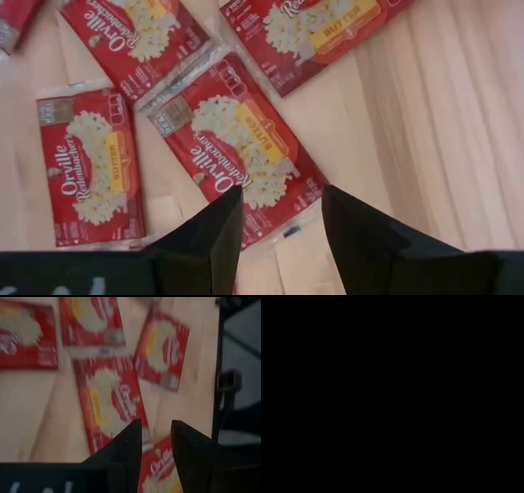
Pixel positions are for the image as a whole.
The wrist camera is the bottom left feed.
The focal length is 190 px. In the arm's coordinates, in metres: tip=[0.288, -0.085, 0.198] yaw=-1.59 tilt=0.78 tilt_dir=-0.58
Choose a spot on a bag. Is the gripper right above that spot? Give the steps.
Bag: pixel (109, 403)
Going straight down, the gripper lands at: (86, 442)
Error right in the picture ~ 0.031 m
Error up in the picture ~ 0.063 m
Picture right, in the arm's axes = (cos(yaw), sin(yaw)) = (cos(-1.59), sin(-1.59)) = (-0.019, -1.000)
Picture up, in the arm's axes = (-sin(yaw), cos(yaw)) = (1.000, -0.019)
Move = error right * picture right + error up * picture up = 0.031 * (-0.019, -1.000) + 0.063 * (1.000, -0.019) = (0.062, -0.032) m
Target = tip + move = (0.288, -0.085) + (0.062, -0.032) = (0.350, -0.117) m
Length of the move = sqrt(0.062**2 + (-0.032)**2) = 0.070 m
Lined up (within 0.02 m)? 0.070 >= 0.02, so no
